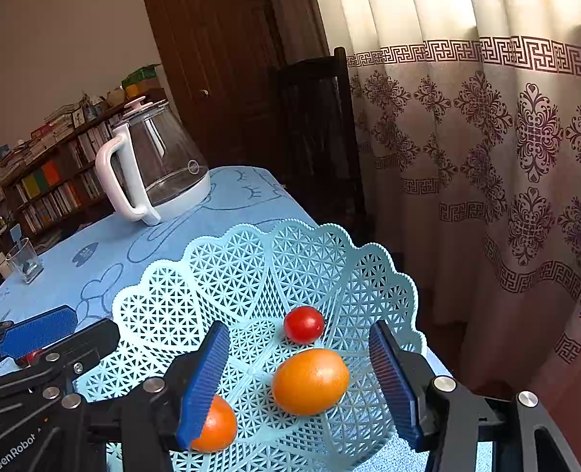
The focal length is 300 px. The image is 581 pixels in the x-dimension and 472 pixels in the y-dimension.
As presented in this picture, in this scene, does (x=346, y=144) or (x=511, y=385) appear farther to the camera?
(x=346, y=144)

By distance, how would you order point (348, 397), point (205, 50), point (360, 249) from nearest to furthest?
point (348, 397)
point (360, 249)
point (205, 50)

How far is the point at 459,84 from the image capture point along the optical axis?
50.9 centimetres

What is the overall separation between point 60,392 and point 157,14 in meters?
2.254

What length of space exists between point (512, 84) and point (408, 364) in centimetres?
48.9

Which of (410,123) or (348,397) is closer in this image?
(348,397)

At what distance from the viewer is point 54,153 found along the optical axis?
5.333ft

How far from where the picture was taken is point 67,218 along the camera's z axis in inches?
75.42

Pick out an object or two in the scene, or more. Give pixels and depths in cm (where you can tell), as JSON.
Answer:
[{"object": "white handle", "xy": [130, 169], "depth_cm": 40.2}, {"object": "red tomato", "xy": [303, 325], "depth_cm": 19.1}, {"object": "pale blue lattice basket", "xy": [203, 284], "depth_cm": 24.2}, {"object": "small glass", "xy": [25, 264]}]

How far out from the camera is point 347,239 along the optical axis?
0.211m

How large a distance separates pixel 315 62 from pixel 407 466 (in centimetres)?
122.3

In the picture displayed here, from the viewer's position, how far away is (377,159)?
1057mm

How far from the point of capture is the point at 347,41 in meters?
0.964

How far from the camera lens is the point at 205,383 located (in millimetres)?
84

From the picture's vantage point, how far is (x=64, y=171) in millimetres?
1701

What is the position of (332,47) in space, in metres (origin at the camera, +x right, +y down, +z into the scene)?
(0.170, -0.796, 1.059)

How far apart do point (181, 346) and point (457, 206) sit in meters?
0.688

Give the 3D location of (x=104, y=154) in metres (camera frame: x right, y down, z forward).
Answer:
(-0.266, -0.119, 0.355)
